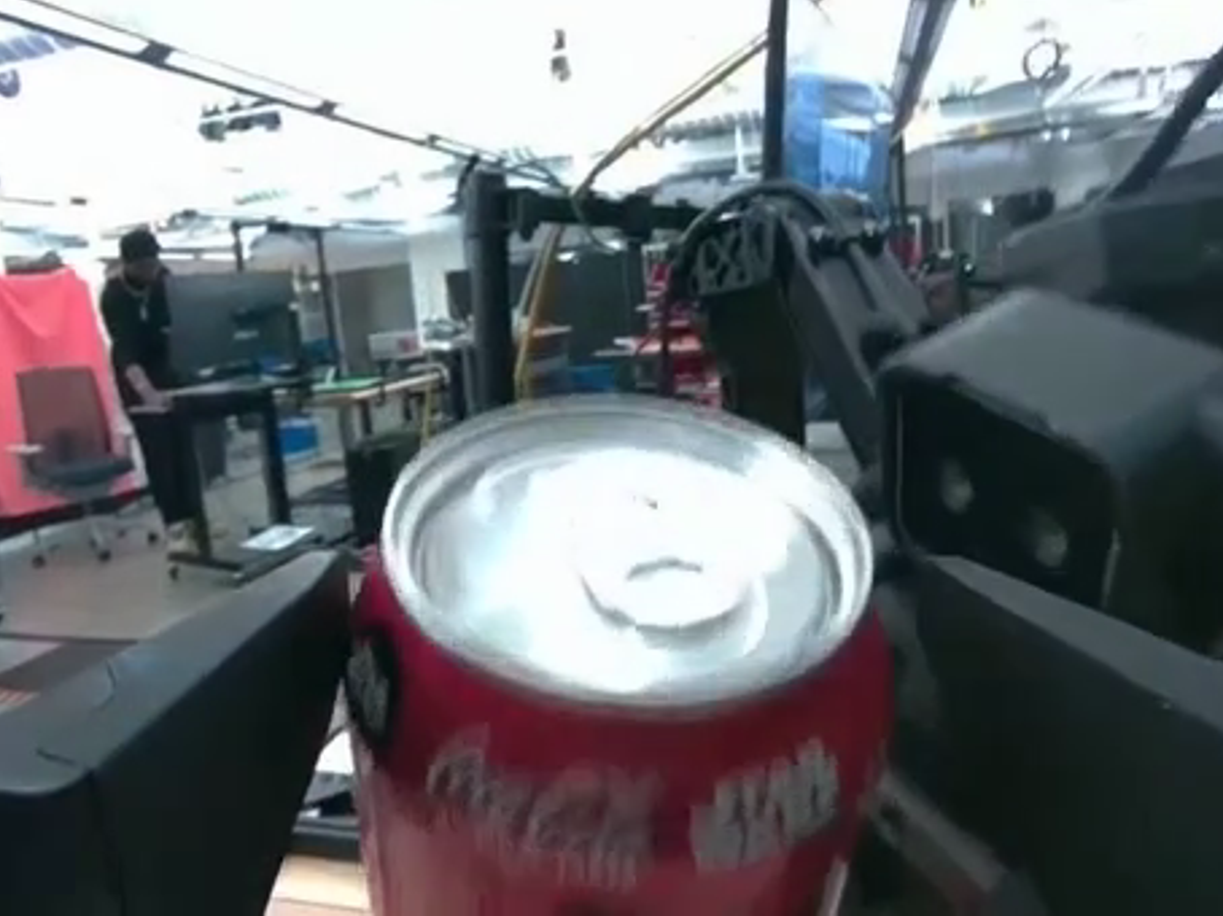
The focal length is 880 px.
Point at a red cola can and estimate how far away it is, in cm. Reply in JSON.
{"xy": [618, 674], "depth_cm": 8.2}
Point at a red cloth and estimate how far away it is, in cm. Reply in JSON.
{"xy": [14, 321], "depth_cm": 449.6}
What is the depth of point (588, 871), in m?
0.082
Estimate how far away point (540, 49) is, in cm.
471.0
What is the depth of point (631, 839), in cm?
8.1
